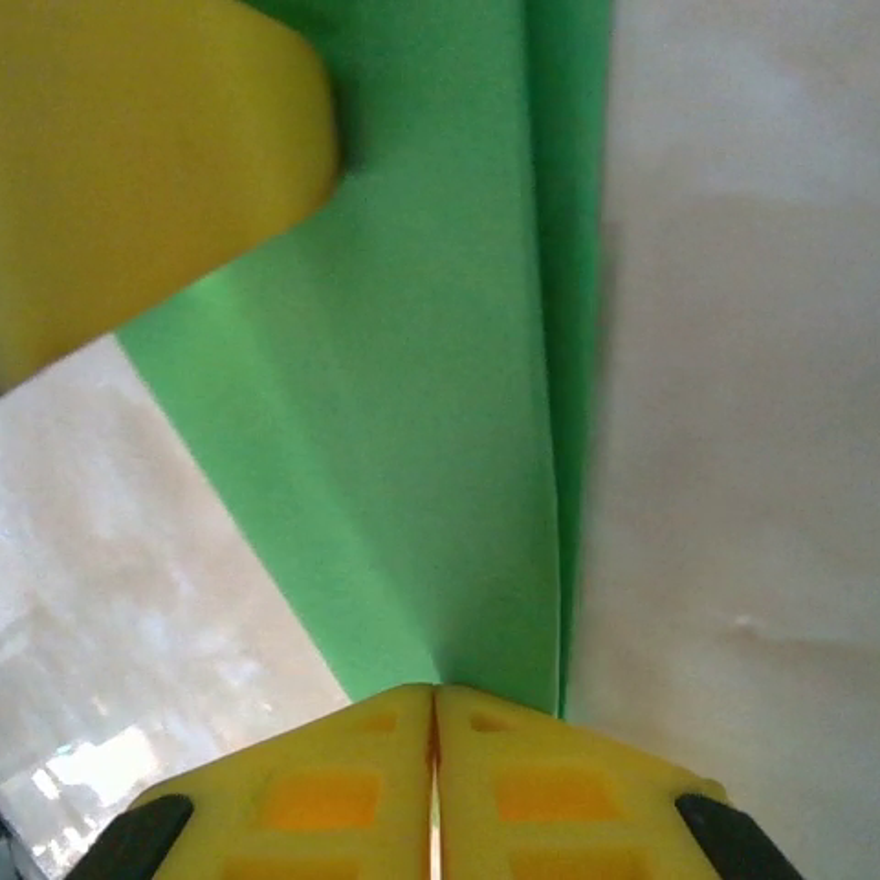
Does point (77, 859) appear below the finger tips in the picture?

Yes.

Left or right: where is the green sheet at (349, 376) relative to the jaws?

Left!

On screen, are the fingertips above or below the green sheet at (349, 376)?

In the picture, the fingertips are below the green sheet at (349, 376).

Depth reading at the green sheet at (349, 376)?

88 millimeters from the camera.

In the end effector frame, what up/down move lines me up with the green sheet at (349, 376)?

You need 42 millimeters up.

